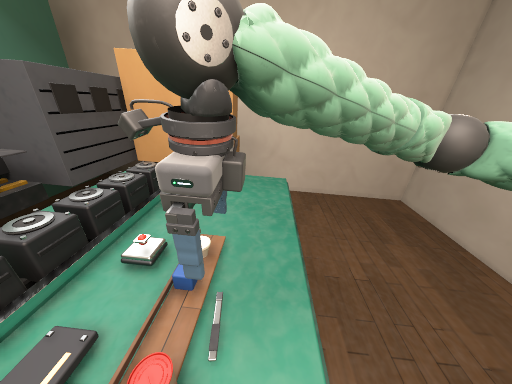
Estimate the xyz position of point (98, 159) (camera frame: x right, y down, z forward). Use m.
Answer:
(-0.942, -0.194, 1.109)

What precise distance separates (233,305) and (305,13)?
275.1cm

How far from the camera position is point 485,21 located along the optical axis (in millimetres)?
1895

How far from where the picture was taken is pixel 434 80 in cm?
216.6

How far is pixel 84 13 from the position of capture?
84.34 inches

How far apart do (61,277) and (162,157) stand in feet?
3.504

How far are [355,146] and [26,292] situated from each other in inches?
116.91

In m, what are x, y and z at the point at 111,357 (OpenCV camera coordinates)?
(-0.279, 0.320, 0.358)

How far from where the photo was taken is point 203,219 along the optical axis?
785 millimetres

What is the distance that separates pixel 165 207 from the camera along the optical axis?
17.0cm

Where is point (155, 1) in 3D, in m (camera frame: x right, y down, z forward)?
(-0.059, -0.111, 0.108)

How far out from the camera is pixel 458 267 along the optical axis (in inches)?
65.19

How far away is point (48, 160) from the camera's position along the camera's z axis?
0.918 meters

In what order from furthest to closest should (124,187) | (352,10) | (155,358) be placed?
(352,10) → (124,187) → (155,358)

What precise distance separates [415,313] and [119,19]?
3965 millimetres

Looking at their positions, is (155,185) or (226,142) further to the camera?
(155,185)

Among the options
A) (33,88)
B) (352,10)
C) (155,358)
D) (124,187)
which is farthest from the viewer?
(352,10)

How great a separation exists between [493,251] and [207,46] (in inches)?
107.40

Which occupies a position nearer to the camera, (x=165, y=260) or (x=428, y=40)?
(x=165, y=260)

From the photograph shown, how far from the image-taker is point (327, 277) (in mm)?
1468

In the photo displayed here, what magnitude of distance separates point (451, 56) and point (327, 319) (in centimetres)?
301.5

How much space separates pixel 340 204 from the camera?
259.3 cm

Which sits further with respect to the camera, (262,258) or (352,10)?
(352,10)
